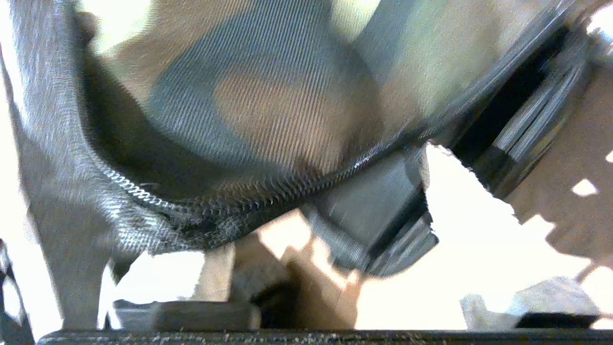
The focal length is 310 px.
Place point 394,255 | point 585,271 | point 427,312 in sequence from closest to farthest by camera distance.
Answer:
point 394,255 → point 585,271 → point 427,312

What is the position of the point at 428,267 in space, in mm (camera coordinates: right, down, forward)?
(140, 108, 359)

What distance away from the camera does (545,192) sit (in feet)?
0.902

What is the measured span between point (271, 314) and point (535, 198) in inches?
14.62

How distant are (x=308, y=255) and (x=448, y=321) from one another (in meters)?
0.228

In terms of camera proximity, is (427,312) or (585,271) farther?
(427,312)

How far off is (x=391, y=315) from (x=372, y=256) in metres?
0.244

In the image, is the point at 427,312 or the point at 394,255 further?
the point at 427,312

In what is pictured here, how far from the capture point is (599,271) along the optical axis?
10.06 inches

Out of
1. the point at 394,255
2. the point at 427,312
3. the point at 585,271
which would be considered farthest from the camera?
the point at 427,312

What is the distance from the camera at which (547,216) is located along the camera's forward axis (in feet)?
0.908

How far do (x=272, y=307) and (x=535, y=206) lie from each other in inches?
14.18

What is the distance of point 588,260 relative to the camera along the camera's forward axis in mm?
260

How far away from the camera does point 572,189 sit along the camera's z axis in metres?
0.263

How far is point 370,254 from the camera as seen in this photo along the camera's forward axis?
8.25 inches

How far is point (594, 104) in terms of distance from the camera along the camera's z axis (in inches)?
9.71

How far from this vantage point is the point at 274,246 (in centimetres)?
57.0

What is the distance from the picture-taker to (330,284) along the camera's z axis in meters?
0.477

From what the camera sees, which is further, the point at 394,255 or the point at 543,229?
the point at 543,229

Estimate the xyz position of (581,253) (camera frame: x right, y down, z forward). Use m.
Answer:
(0.233, 0.067, 0.263)

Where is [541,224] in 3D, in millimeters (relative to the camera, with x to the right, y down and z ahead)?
(212, 45, 280)

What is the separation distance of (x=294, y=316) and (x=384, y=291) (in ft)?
0.553

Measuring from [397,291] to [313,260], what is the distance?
5.89 inches
